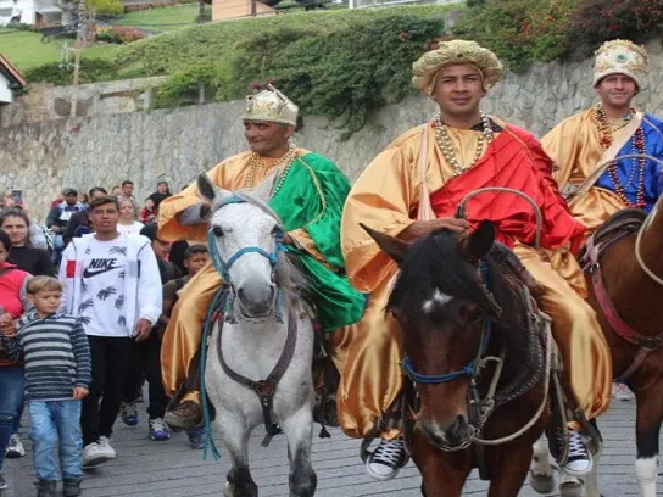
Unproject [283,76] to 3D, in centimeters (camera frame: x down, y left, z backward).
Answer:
(-396, 110, -2670)

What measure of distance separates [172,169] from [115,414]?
22.9 m

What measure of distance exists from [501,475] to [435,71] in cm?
205

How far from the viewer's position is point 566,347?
5.32 meters

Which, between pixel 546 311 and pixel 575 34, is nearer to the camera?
pixel 546 311

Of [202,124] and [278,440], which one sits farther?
[202,124]

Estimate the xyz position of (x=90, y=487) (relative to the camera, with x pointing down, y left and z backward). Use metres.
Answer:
(1.75, 1.76, -8.52)

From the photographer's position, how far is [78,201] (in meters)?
20.4

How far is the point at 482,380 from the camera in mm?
4723

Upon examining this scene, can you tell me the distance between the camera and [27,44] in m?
62.0

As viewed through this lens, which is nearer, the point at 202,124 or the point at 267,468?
the point at 267,468

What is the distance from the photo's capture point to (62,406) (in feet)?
26.6

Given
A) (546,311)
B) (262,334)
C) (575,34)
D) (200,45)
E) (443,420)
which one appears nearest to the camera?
(443,420)

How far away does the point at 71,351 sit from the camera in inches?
320

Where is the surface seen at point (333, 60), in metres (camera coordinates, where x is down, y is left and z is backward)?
(-4.02, -0.04, -24.84)

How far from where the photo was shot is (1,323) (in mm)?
8116

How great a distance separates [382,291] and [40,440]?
3.52 metres

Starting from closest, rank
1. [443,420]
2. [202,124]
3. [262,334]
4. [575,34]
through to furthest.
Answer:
[443,420] < [262,334] < [575,34] < [202,124]

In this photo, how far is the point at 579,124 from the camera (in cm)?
842

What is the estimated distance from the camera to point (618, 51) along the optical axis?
8212mm

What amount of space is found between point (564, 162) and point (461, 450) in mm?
4036

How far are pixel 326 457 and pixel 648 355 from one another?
3.13 m

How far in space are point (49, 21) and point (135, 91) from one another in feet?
136
